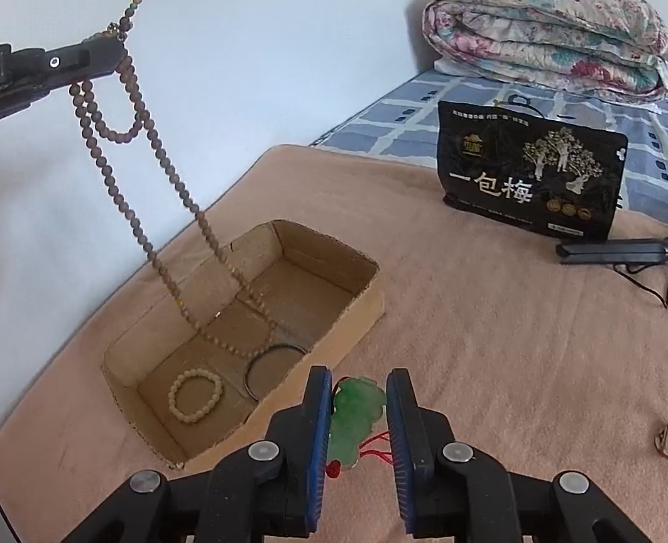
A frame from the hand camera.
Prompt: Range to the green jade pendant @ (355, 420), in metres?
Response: Around 0.117 m.

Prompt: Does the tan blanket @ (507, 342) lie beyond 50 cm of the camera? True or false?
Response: false

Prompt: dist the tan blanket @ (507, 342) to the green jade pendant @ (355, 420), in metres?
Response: About 0.274 m, straight-line.

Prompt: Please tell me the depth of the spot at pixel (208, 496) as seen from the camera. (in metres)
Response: Maybe 0.063 m.

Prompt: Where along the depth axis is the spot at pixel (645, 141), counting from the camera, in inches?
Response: It's 24.2 in away.

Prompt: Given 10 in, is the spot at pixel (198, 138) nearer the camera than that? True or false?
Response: false

